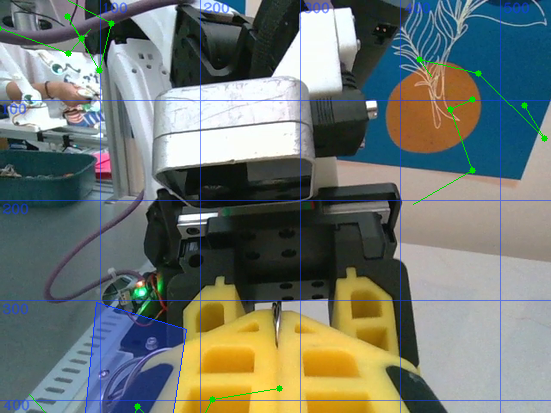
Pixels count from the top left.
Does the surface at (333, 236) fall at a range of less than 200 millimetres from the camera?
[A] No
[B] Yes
[B]
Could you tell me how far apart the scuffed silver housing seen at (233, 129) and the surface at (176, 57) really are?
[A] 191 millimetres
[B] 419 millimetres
[A]
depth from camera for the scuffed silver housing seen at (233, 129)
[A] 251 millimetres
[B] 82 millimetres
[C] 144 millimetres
[B]
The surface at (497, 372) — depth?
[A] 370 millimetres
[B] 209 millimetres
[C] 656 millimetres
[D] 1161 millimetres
[A]
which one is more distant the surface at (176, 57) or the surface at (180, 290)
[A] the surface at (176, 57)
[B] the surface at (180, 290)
[A]
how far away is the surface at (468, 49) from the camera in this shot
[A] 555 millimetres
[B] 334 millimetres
[A]
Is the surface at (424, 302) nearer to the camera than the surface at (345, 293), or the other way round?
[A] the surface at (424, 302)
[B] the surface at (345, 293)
[B]
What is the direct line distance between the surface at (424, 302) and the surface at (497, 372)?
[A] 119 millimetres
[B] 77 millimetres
[A]
